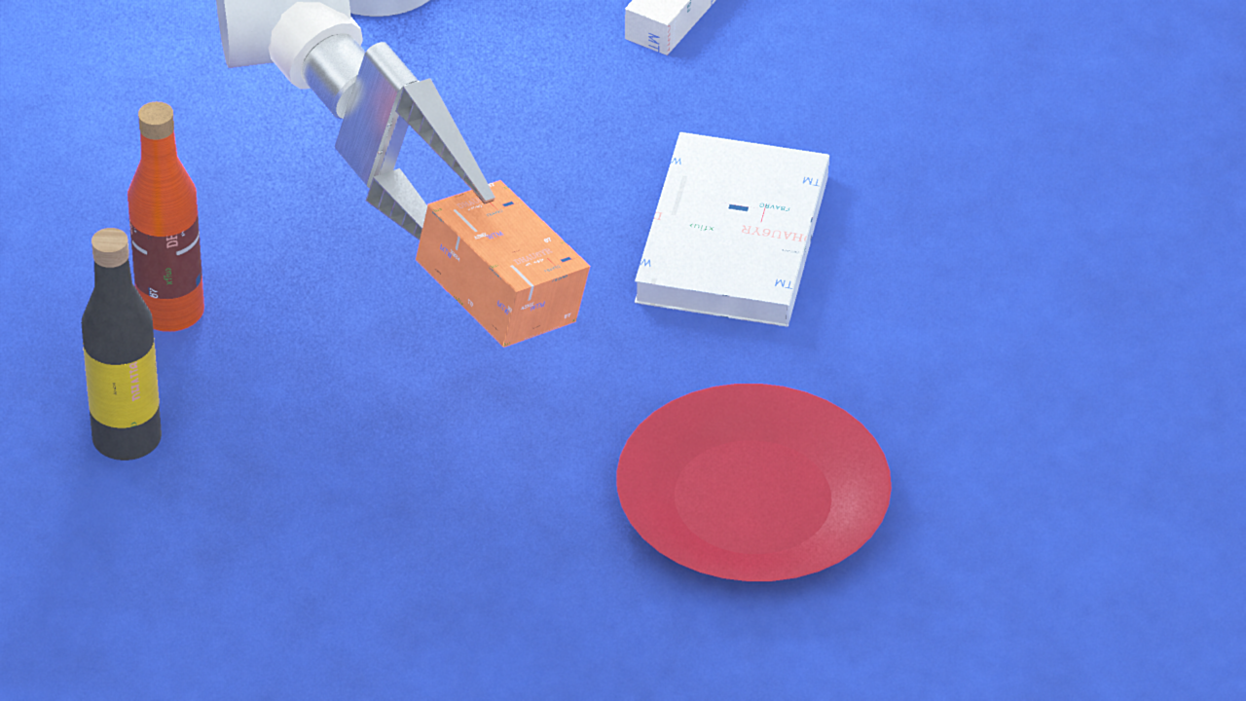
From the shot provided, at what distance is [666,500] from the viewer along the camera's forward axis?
3.887 metres

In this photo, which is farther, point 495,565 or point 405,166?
point 405,166

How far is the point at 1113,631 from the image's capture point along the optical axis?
379.6 centimetres

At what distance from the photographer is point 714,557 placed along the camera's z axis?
3.837 meters

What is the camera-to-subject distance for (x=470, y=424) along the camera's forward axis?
12.987 ft

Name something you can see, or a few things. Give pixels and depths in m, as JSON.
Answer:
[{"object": "book", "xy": [732, 229], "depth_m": 4.101}, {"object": "plate", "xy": [753, 482], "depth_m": 3.908}]

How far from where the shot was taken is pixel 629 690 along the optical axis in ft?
12.276

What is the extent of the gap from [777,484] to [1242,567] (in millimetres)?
400

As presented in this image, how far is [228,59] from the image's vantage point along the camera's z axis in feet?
13.160

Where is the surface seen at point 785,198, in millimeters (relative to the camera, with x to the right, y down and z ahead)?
(147, -138, 4131)

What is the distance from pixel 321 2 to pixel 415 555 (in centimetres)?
50.3

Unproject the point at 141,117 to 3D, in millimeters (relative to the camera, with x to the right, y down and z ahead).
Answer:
(-410, -199, 3890)

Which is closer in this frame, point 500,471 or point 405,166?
point 500,471

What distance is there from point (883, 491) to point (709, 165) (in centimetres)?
43.0

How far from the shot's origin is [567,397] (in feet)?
13.068

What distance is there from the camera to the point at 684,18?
4316mm

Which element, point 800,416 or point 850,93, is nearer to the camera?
point 800,416

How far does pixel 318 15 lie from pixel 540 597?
55.8 cm
